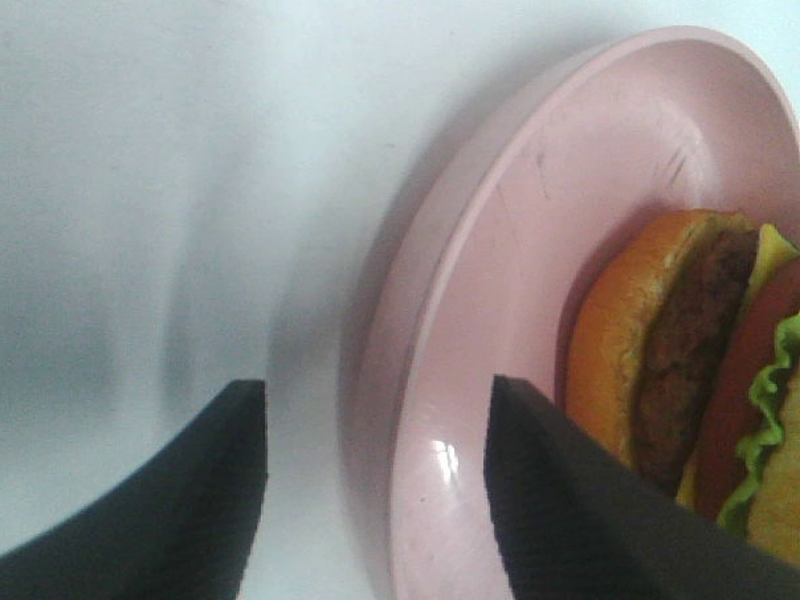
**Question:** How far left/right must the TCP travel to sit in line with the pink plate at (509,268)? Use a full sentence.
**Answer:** The side-to-side move that centers the gripper on the pink plate at (509,268) is 0.040 m to the right.

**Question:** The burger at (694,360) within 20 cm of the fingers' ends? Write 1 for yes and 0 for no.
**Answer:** 1

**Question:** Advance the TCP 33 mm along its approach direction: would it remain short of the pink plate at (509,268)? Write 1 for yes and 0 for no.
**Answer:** 1

